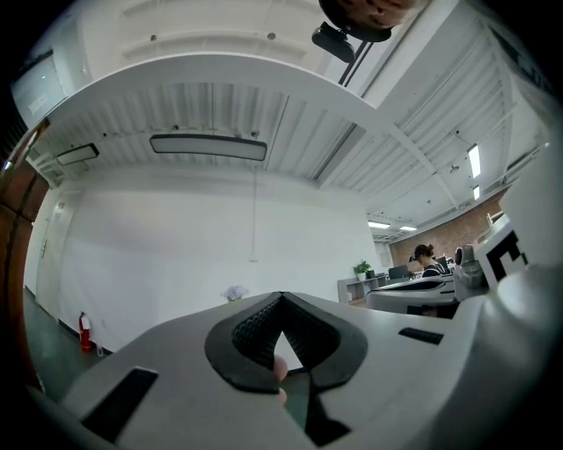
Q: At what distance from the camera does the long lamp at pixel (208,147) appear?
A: 107.3 centimetres.
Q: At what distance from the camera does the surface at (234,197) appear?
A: 159.7 centimetres.
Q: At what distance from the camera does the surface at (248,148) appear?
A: 115.0 centimetres.
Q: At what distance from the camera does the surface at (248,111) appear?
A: 109.8 centimetres.
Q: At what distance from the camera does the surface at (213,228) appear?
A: 135.8 centimetres.
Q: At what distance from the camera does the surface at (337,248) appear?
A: 176.0 centimetres.
